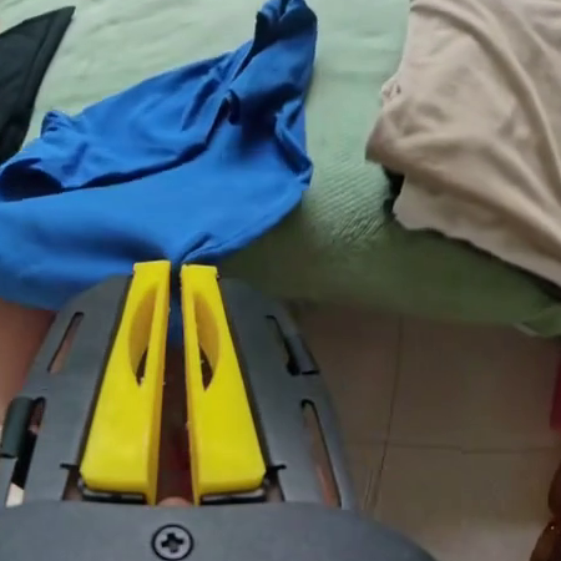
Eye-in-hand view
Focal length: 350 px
[request] Depth estimate for the spot at (x=267, y=107), please. Tell me briefly.
[reply] Somewhere near 0.354 meters.
[request] Not the pixel distance, the real one: how far is the spot at (x=246, y=13) from the spot at (x=414, y=55)? Tell me briefly.
[reply] It comes to 0.295 meters.
[request] Let me know the depth of the spot at (x=246, y=21). Tell me briefly.
[reply] 0.436 meters, roughly.
[request] Which is at a greater distance from the camera, the spot at (x=333, y=186) or the spot at (x=246, y=13)? Tell me briefly.
[reply] The spot at (x=246, y=13) sits farther back.
